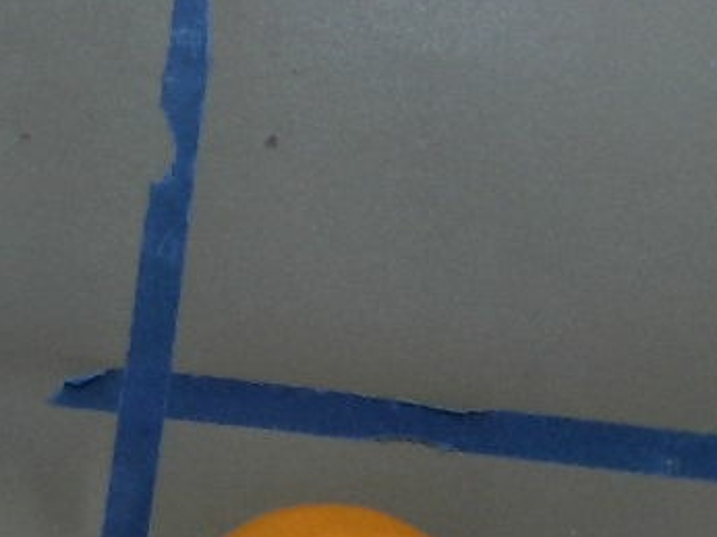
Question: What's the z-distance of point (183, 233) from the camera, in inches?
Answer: 8.2 in

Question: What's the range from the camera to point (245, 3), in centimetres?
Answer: 21.1 cm

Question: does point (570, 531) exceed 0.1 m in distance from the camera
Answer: Yes

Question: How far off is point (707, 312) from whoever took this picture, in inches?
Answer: 8.5 in

